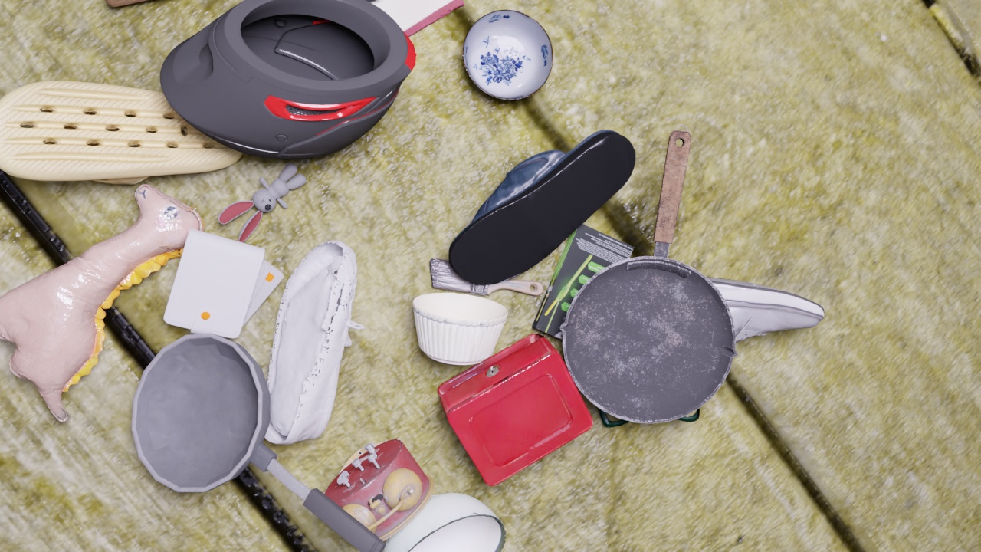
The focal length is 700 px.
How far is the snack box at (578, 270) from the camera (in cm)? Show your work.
Opposite edges: (613, 237), (534, 328)
Physical size parallel to the image plane ≈ 15.7 cm
Size in the image = √((613 − 534)² + (328 − 237)²) = 121 px
Distance = focal length × physical size ÷ size in the image = 700 × 15.7 ÷ 121 = 90.8 cm
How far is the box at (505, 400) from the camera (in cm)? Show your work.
Opposite edges: (458, 440), (569, 375)
Physical size parallel to the image plane ≈ 15.7 cm
Size in the image = √((569 − 458)² + (440 − 375)²) = 129 px
Distance = focal length × physical size ÷ size in the image = 700 × 15.7 ÷ 129 = 85.2 cm
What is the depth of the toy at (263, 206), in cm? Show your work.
Opposite edges: (223, 224), (294, 164)
Physical size parallel to the image plane ≈ 11.3 cm
Size in the image = √((294 − 223)² + (224 − 164)²) = 93 px
Distance = focal length × physical size ÷ size in the image = 700 × 11.3 ÷ 93 = 85.1 cm
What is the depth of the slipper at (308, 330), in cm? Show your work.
Opposite edges: (331, 240), (297, 442)
Physical size parallel to the image plane ≈ 24.5 cm
Size in the image = √((331 − 297)² + (442 − 240)²) = 205 px
Distance = focal length × physical size ÷ size in the image = 700 × 24.5 ÷ 205 = 83.7 cm
